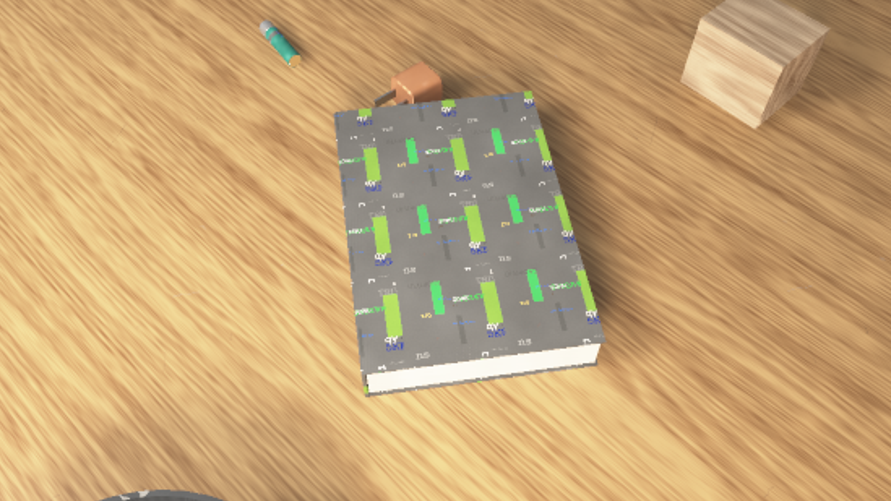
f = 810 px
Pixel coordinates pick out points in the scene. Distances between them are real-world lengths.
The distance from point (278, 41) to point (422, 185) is 178 millimetres.
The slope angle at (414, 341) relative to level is 0°.
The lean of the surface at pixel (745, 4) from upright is 90°.
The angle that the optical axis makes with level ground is 55°.
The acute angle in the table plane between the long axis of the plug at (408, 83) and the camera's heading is 50°.
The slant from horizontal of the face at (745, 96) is 90°.
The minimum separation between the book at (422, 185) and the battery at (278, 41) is 78 millimetres.
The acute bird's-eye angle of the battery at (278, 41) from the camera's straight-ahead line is 35°.
